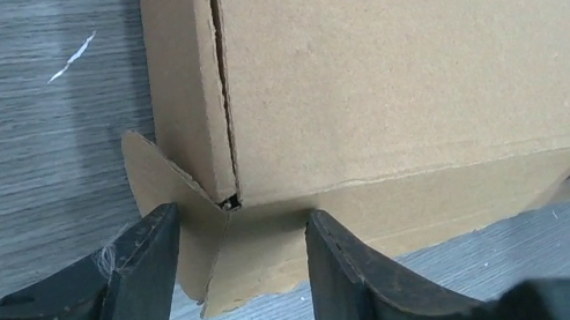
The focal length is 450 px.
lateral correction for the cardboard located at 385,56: Right
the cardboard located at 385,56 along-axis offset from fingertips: 0.043 m
